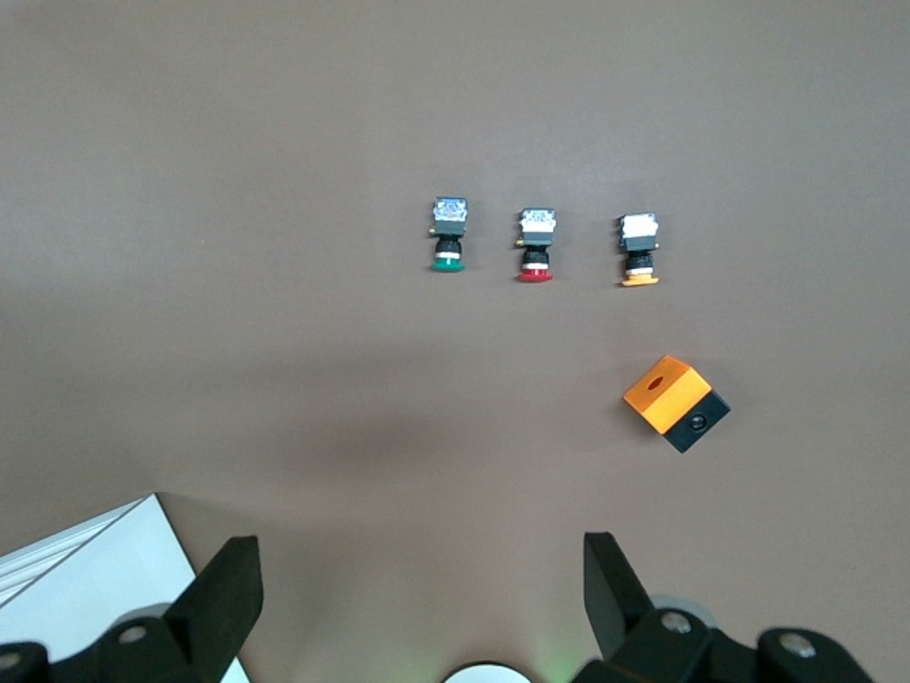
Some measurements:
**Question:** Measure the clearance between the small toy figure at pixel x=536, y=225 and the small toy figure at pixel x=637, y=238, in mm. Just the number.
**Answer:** 71

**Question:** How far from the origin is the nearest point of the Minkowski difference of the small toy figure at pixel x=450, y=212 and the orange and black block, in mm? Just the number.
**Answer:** 235

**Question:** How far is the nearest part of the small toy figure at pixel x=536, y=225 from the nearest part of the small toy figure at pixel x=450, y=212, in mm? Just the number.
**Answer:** 57

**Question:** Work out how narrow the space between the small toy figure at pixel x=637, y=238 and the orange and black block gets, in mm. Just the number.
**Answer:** 84

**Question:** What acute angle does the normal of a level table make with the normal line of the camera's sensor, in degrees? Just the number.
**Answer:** 9

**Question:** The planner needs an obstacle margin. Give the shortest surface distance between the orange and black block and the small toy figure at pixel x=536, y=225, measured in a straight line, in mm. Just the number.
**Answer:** 155

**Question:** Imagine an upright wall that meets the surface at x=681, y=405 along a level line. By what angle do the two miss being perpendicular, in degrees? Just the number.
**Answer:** 4

